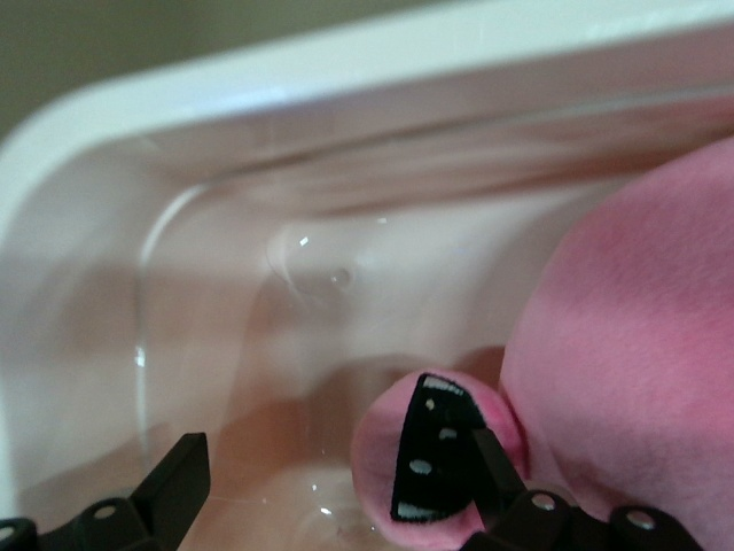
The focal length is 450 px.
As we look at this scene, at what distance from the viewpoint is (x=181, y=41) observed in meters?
0.240

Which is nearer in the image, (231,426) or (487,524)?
(487,524)

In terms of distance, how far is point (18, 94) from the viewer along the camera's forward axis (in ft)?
0.878

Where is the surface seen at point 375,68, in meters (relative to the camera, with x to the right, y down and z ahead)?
(0.001, -0.040, 0.084)

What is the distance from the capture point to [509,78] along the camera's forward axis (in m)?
0.086

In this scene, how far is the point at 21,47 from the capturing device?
0.865 ft

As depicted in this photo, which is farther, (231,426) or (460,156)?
(231,426)

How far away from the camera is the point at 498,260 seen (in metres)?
0.213

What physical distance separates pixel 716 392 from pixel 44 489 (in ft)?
0.599

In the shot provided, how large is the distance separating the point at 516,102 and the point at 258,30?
0.182 m

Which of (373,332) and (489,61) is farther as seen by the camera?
(373,332)

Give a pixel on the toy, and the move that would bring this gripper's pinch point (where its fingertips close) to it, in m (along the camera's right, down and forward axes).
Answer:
[642,346], offset (0.092, -0.039, -0.033)

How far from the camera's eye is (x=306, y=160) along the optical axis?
0.136m

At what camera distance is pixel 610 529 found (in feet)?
0.322

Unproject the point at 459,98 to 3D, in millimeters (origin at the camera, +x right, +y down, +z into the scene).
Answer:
(19, -38, 93)

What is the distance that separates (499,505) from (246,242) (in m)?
0.145

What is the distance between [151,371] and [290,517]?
122 millimetres

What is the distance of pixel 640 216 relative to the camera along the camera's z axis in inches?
5.46
